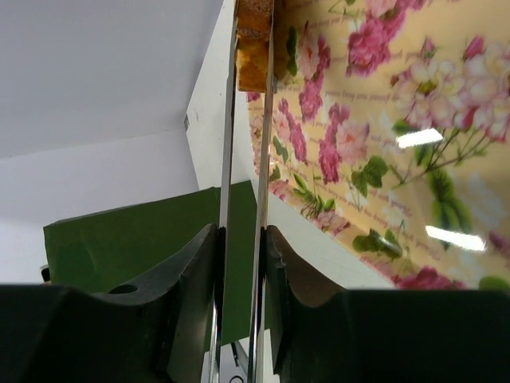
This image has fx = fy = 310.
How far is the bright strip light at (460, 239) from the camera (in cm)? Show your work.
Real size: about 2.8 cm
Endpoints: (427, 233), (485, 245)
Apparent size = sqrt((485 - 427)^2 + (245 - 233)^2) = 59 px
Depth = focal length * real size / apparent size = 310 * 2.8 / 59 = 14.7 cm
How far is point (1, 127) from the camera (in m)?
0.675
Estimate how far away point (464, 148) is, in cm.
13.4
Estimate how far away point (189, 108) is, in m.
0.825
